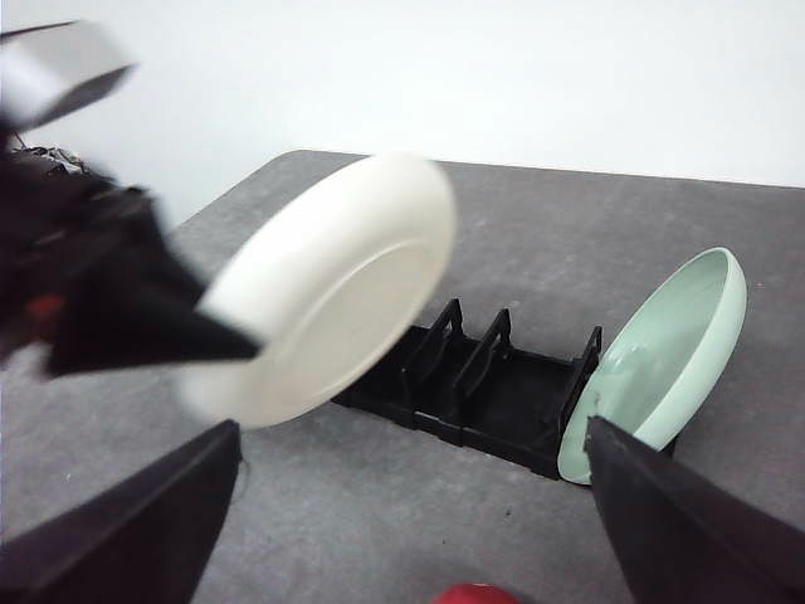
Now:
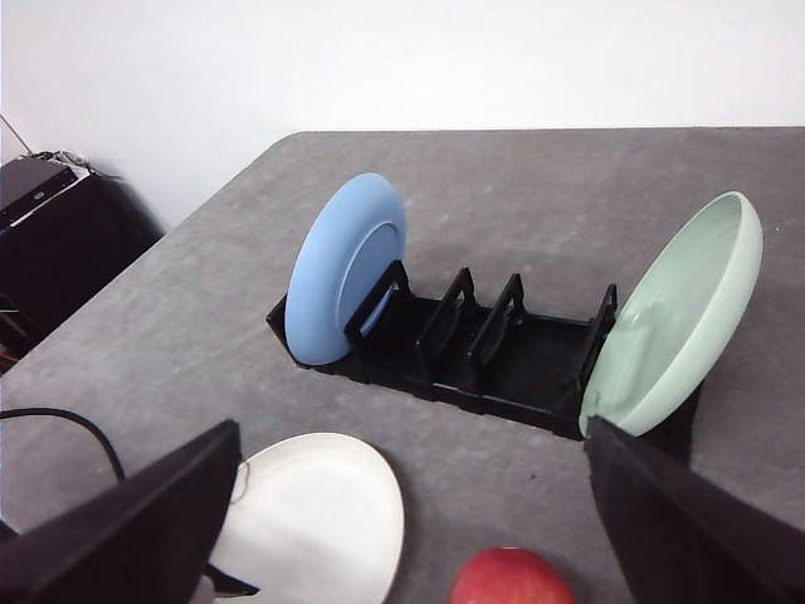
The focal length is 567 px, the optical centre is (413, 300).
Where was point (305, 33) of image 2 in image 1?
[313, 55]
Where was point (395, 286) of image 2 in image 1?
hidden
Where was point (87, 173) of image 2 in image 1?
[80, 171]
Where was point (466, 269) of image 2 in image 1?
[455, 300]
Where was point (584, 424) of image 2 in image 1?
[562, 464]
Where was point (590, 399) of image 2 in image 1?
[569, 439]
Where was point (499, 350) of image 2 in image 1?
[483, 383]
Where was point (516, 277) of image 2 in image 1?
[504, 312]
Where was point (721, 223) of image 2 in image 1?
[707, 276]
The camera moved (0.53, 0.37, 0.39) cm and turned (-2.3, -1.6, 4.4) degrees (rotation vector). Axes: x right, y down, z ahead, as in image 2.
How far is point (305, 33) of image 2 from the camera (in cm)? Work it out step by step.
Match in image 1: (313, 55)
Lens distortion: small
With the camera's turn undone = (313, 55) rotated by (2.3, 1.6, -4.4) degrees = (308, 37)
Shift in y = 37 - 33 = 4 px, too small to triangulate
Depth ≈ 94.4 cm
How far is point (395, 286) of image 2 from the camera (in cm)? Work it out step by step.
Match in image 1: hidden, so can't triangulate
Depth ≈ 62.4 cm
